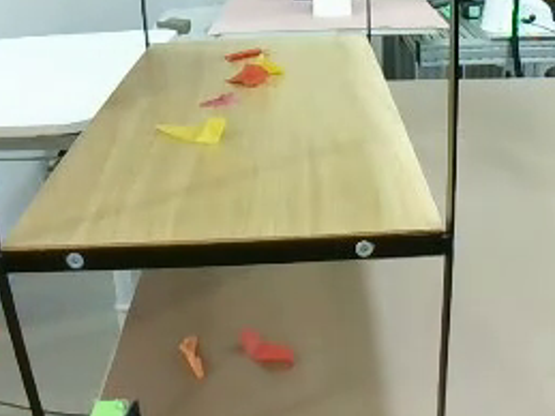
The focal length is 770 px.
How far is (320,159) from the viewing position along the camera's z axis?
1.333 feet

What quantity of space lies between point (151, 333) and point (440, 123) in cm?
51.0

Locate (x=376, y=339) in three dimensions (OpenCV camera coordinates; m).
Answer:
(0.069, 0.093, 0.535)

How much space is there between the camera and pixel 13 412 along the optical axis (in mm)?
1801

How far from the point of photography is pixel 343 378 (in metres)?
0.495

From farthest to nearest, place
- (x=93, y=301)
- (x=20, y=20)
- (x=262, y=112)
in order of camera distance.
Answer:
(x=20, y=20) > (x=93, y=301) > (x=262, y=112)

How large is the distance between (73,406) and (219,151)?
4.672 feet

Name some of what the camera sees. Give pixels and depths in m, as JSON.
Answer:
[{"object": "shelf", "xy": [253, 151], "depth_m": 0.425}]

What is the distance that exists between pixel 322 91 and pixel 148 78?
0.451 ft

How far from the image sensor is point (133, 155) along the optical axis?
0.427 metres

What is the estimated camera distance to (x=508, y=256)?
0.624 metres

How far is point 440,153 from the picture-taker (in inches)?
33.15

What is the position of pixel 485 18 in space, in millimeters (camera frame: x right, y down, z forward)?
(559, -513, 1993)

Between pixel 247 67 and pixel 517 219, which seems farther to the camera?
pixel 517 219

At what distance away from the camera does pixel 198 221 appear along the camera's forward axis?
349 mm

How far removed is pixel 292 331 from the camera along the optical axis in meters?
0.549

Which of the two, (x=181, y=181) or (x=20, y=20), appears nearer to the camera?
(x=181, y=181)

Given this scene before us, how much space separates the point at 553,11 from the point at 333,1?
711 millimetres
